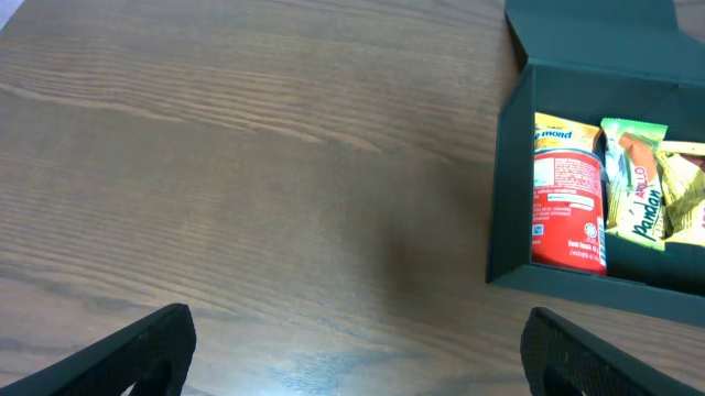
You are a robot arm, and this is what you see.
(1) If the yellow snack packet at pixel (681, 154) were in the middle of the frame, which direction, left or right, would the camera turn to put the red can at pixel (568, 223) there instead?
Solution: Left.
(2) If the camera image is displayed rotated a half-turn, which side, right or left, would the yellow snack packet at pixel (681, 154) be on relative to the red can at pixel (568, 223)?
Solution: Left.
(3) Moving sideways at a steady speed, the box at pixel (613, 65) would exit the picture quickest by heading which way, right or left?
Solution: Right.
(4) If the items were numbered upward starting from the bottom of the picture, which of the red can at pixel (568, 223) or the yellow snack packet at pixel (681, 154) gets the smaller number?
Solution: The red can.
